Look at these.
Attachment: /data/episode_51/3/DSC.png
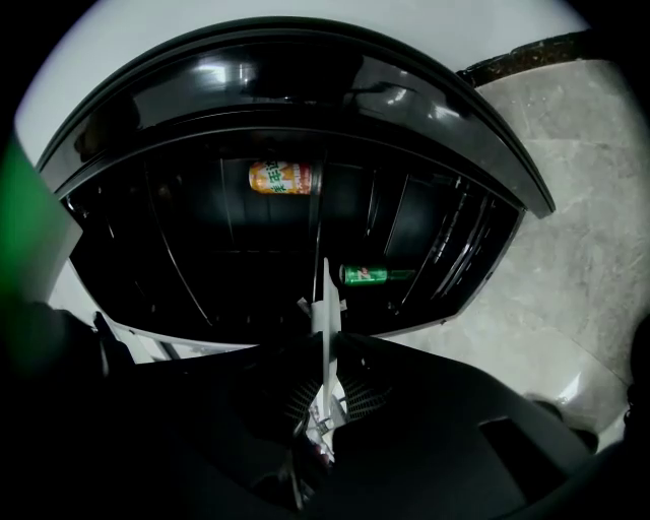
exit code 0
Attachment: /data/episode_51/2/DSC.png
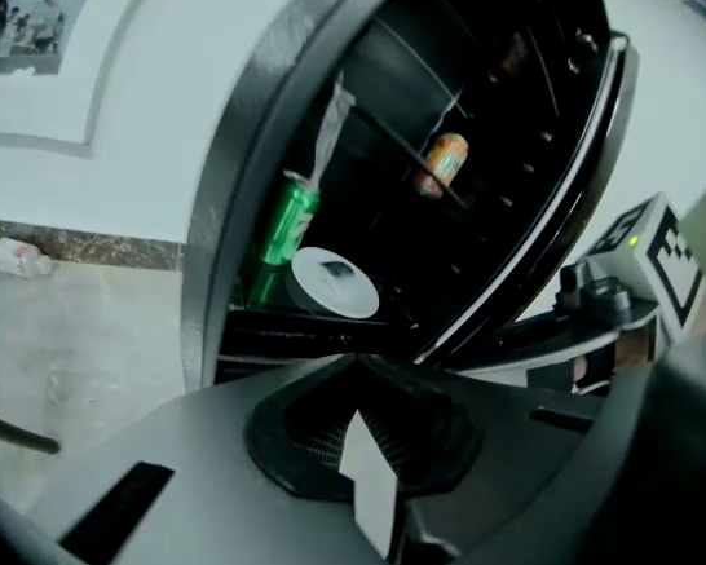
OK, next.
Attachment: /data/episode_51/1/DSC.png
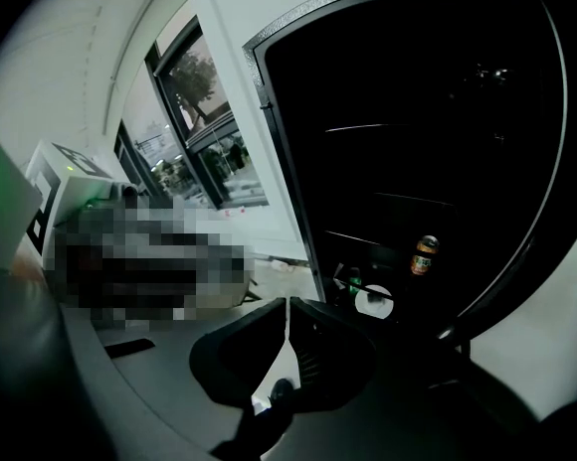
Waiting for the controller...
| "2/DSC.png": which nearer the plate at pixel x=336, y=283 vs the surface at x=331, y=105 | the surface at x=331, y=105 |
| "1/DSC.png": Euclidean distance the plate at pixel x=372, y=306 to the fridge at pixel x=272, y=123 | 64.3 cm |
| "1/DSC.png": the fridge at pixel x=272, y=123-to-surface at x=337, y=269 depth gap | 25.5 cm |
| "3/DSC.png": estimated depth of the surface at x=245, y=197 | 32.4 cm |
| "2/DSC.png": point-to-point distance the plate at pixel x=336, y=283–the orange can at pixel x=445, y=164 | 26.2 cm |
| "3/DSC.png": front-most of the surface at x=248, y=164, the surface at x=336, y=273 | the surface at x=248, y=164 |
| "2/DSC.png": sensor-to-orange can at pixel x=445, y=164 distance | 27.0 cm |
